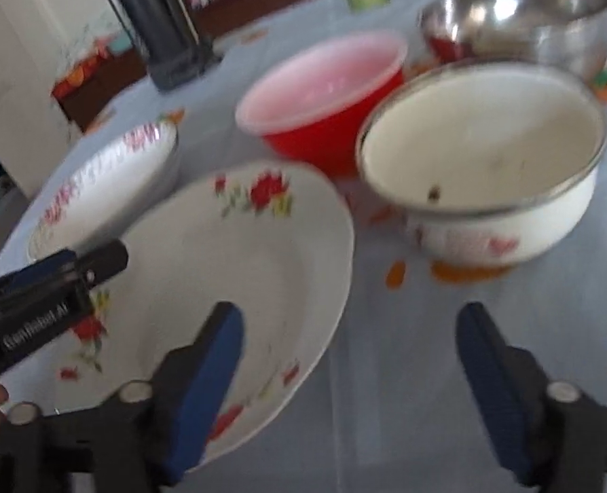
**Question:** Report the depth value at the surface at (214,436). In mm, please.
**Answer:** 136 millimetres

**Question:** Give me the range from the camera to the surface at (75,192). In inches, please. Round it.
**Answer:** 15 inches

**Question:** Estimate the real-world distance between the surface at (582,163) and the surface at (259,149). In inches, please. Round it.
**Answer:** 9 inches

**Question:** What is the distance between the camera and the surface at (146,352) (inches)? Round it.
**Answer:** 8 inches

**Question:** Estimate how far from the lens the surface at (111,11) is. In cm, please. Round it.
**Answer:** 228 centimetres

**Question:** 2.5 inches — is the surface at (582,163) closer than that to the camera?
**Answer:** No

